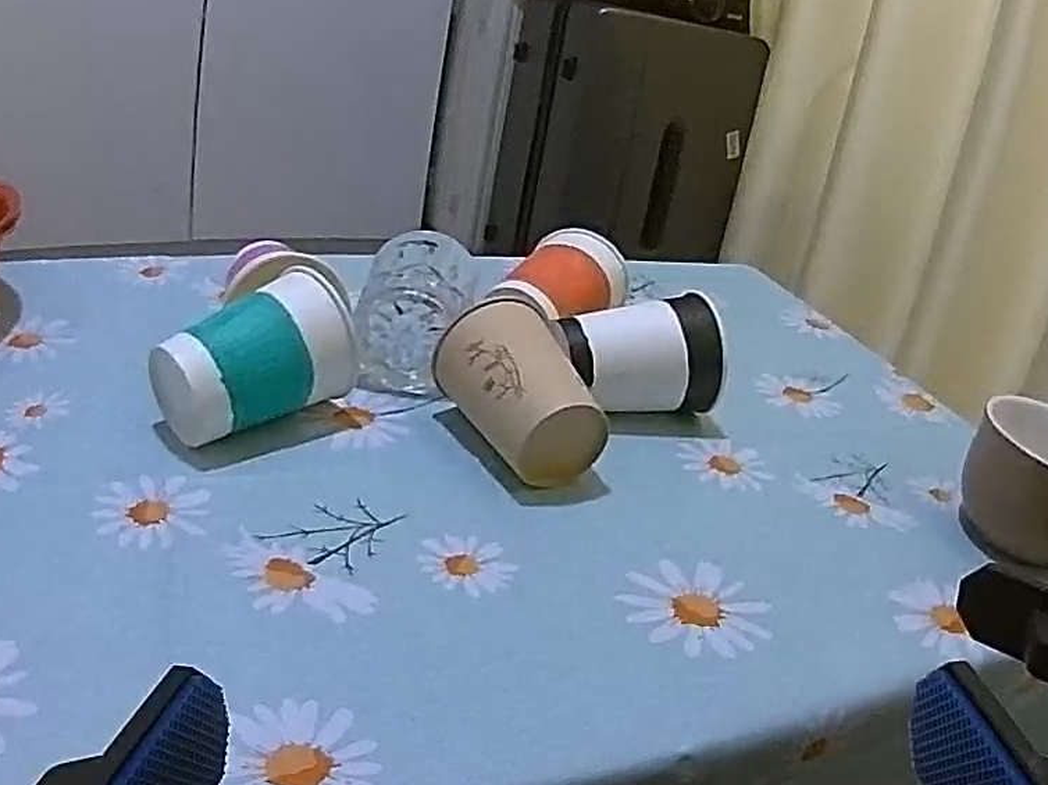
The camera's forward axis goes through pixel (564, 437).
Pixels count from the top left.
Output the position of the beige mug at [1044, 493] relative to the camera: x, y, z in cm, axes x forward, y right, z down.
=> (41.1, 25.2, 3.1)
